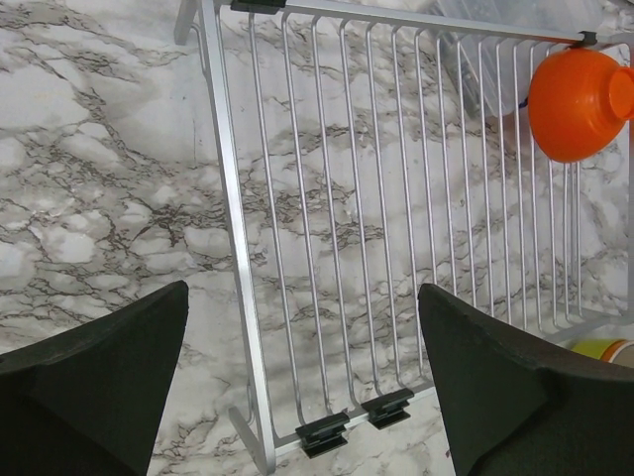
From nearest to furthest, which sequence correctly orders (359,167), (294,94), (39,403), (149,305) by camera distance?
(39,403), (149,305), (294,94), (359,167)

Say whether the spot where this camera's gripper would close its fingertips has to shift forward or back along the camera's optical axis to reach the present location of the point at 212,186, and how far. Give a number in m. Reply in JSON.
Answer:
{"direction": "forward", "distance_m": 0.153}

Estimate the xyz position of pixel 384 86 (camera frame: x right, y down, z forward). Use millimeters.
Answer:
(61, -147, 366)

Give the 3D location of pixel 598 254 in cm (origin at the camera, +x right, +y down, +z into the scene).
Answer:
(38.6, 1.6, 53.3)

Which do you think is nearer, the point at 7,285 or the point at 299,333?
the point at 7,285

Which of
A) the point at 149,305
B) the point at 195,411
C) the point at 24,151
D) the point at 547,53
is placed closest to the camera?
the point at 149,305

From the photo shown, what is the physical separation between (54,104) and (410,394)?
0.32m

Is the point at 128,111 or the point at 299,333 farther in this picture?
the point at 299,333

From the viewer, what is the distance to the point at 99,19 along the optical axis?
0.26m

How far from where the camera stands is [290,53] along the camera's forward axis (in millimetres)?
324

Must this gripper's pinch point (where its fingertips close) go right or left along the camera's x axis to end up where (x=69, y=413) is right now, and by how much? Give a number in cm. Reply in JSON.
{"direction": "left", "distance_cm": 4.5}

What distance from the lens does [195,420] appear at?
0.31 m

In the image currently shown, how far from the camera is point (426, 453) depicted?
16.32 inches

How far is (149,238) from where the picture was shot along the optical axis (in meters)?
0.28

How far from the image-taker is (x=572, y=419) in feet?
0.20

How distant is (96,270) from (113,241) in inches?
0.90

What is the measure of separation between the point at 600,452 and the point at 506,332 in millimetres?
38

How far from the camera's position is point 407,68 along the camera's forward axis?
1.234ft

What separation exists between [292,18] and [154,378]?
0.31 meters

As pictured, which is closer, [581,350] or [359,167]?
[359,167]

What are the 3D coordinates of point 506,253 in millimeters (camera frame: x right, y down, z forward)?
(216, 12, 448)

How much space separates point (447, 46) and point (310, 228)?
230 mm

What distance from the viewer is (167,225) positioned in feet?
0.95

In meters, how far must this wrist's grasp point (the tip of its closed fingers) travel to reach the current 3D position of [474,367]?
0.07

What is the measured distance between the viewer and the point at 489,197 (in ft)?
1.43

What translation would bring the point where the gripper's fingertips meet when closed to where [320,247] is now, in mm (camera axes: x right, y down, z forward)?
(7, -15, 197)

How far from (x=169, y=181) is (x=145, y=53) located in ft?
0.30
